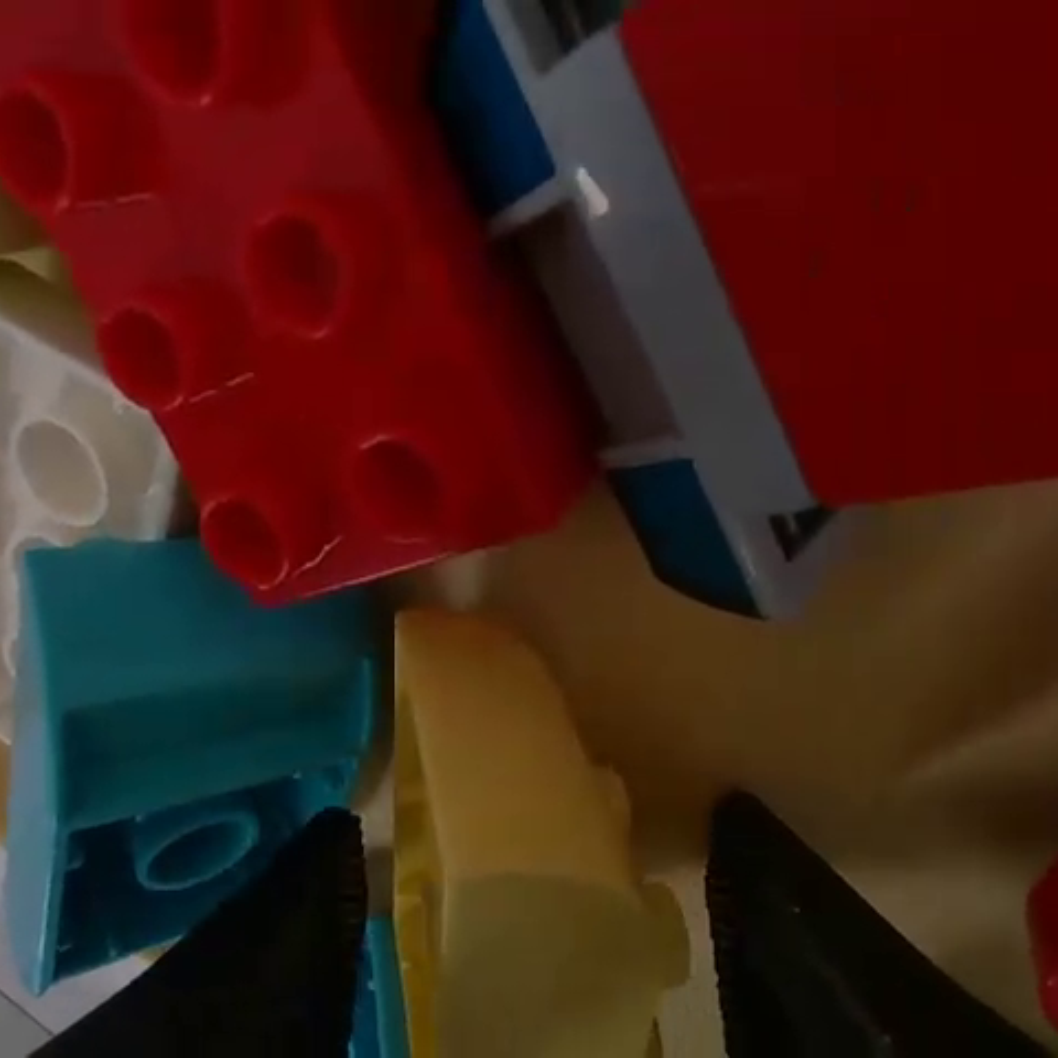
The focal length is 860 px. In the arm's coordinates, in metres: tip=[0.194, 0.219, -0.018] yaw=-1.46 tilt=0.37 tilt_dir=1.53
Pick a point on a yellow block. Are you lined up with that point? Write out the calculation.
Yellow block: at (530, 884)
Going straight down, the gripper lands at: (541, 849)
Error right in the picture: about 0.007 m
Error up in the picture: about 0.015 m, after correcting for the viewing angle (in raw pixels, the point is below the landing spot)
Picture right, in the arm's axes = (cos(yaw), sin(yaw)) = (cos(-1.46), sin(-1.46)) = (0.111, -0.994)
Picture up, in the arm's axes = (-sin(yaw), cos(yaw)) = (0.994, 0.111)
Move = error right * picture right + error up * picture up = 0.007 * (0.111, -0.994) + 0.015 * (0.994, 0.111) = (0.016, -0.005) m
New position = tip + move = (0.194, 0.219) + (0.016, -0.005) = (0.210, 0.214) m
Length of the move = sqrt(0.016^2 + (-0.005)^2) = 0.017 m
Lined up (within 0.02 m)? 0.017 < 0.02, so yes
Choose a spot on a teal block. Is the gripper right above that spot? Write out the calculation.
Teal block: at (190, 730)
Going straight down, the gripper lands at: (541, 849)
Error right in the picture: about -0.030 m
Error up in the picture: about 0.018 m
Picture right, in the arm's axes = (cos(yaw), sin(yaw)) = (cos(-1.46), sin(-1.46)) = (0.111, -0.994)
Picture up, in the arm's axes = (-sin(yaw), cos(yaw)) = (0.994, 0.111)
Move = error right * picture right + error up * picture up = -0.030 * (0.111, -0.994) + 0.018 * (0.994, 0.111) = (0.015, 0.032) m
New position = tip + move = (0.194, 0.219) + (0.015, 0.032) = (0.209, 0.251) m
Length of the move = sqrt(0.015^2 + 0.032^2) = 0.035 m
Lined up (within 0.02 m)? 0.035 >= 0.02, so no
